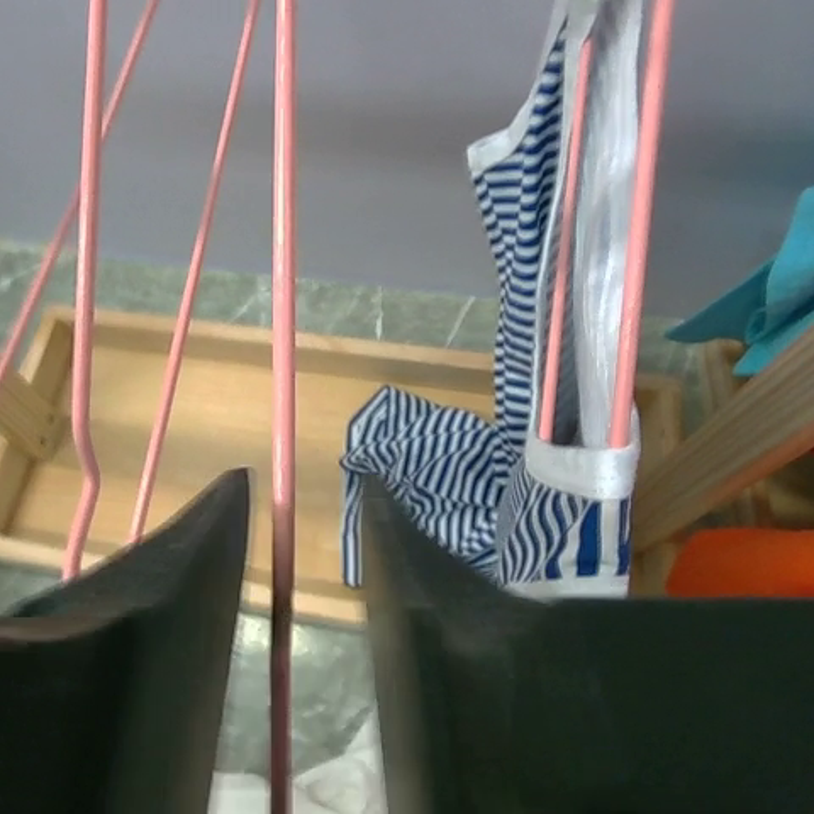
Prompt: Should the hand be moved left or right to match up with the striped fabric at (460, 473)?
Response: To center on the striped fabric at (460, 473), the arm must translate right.

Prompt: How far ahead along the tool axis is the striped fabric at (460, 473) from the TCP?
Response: Along the tool axis, the striped fabric at (460, 473) sits beyond the tool tip by 0.201 metres.

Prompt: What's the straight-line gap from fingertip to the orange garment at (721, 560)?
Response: The distance separating the orange garment at (721, 560) from the fingertips is 0.304 metres.

